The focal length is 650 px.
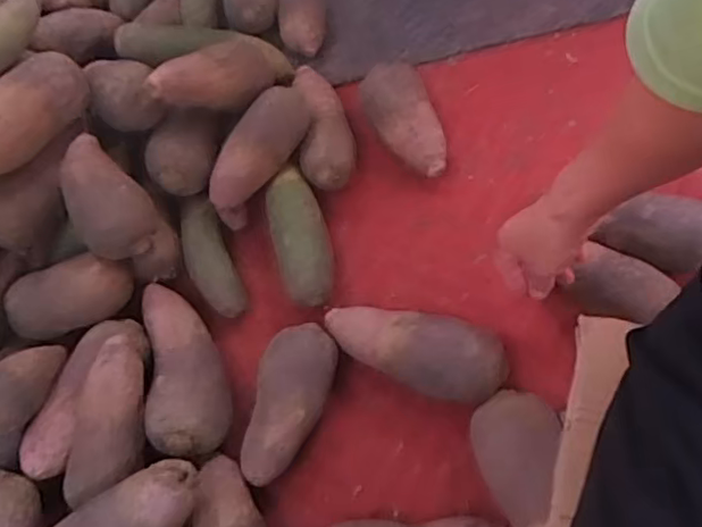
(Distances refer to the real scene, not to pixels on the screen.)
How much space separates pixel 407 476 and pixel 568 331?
21.9 centimetres

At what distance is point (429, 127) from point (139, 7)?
1.453ft

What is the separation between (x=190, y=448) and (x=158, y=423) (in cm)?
3.7

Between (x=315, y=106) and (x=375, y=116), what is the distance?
0.07 metres

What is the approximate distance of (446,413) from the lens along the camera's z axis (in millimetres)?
653

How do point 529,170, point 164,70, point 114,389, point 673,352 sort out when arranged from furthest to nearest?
1. point 529,170
2. point 164,70
3. point 114,389
4. point 673,352

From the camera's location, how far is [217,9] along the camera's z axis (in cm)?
85.2

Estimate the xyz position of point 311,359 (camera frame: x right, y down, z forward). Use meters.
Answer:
(-0.036, 0.089, 0.603)

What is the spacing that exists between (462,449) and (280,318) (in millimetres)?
237

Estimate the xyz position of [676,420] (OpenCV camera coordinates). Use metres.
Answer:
(0.143, 0.069, 0.286)

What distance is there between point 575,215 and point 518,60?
1.346ft

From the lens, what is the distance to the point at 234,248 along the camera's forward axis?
730 mm

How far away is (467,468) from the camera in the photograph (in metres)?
0.63

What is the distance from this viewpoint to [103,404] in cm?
58.8

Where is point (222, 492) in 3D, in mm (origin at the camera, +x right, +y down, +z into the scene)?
(-116, 206, 587)

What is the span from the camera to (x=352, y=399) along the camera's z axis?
0.65m

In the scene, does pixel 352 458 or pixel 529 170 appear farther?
pixel 529 170

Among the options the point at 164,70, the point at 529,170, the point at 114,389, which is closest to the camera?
the point at 114,389

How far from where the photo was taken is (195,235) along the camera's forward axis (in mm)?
712

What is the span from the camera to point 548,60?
0.82 m

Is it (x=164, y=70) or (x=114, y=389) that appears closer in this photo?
(x=114, y=389)

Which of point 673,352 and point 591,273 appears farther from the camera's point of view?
point 591,273

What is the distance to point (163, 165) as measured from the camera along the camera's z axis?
679 mm
